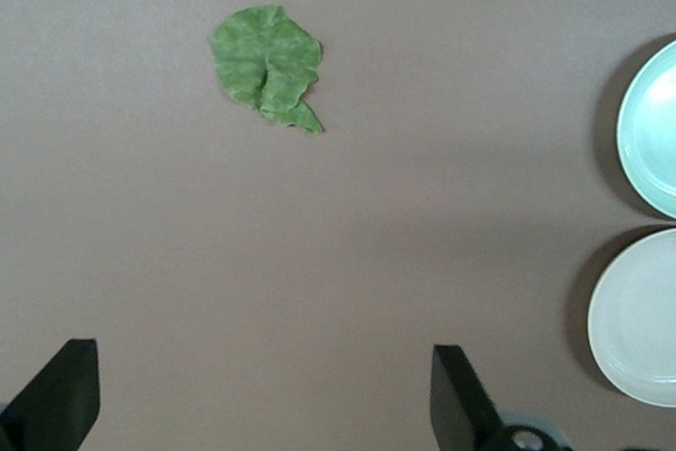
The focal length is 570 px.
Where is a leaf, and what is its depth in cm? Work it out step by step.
Pixel: (265, 56)
Edges: (265, 6), (267, 117)
Size in the image = sqrt((267 - 265)**2 + (117 - 6)**2) = 111 px
True size ~ 11.4 cm
Distance = focal length * true size / size in the image = 570 * 11.4 / 111 = 58.5 cm
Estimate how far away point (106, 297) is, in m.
0.624
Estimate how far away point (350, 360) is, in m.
0.628
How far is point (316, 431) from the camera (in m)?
0.639
